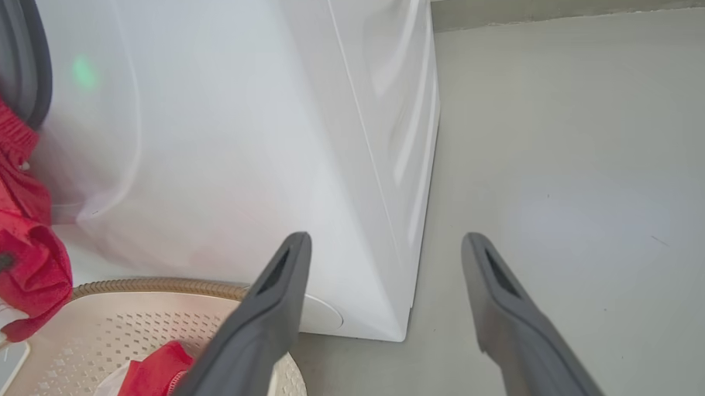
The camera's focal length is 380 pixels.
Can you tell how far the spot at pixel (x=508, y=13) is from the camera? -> 902 mm
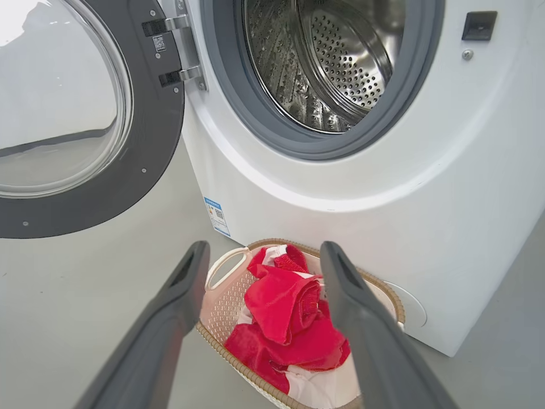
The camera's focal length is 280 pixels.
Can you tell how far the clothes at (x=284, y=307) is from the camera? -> 412 mm
